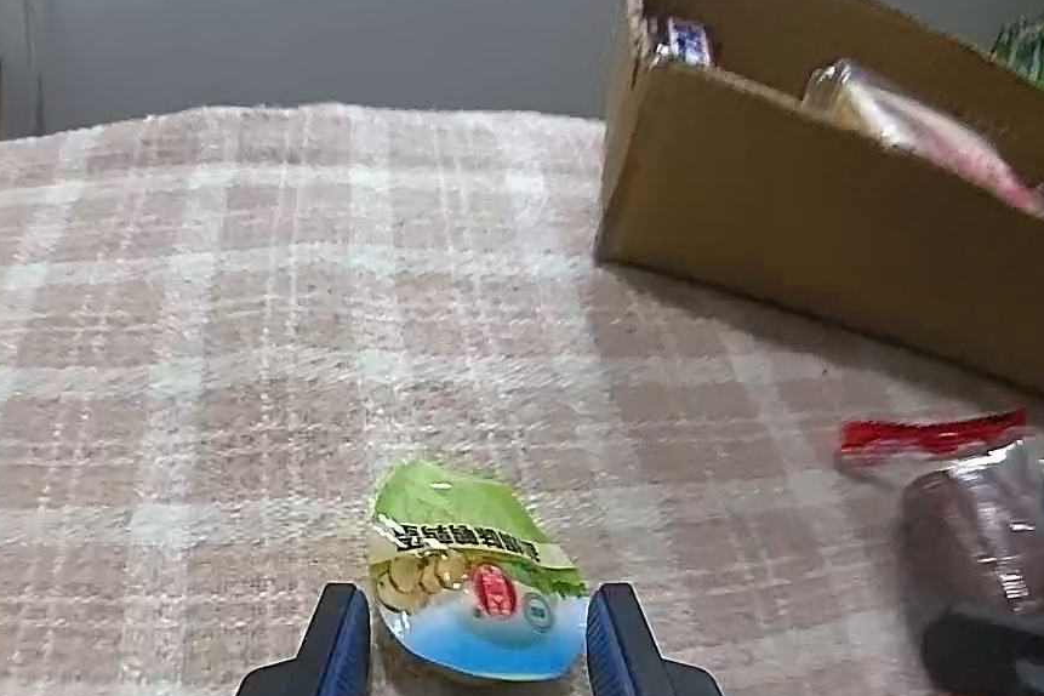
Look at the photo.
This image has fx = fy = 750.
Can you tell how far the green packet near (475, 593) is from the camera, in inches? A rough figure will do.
5
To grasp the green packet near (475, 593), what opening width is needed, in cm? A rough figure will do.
4
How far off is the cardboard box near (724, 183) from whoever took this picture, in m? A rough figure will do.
0.18
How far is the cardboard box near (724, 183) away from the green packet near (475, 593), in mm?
123
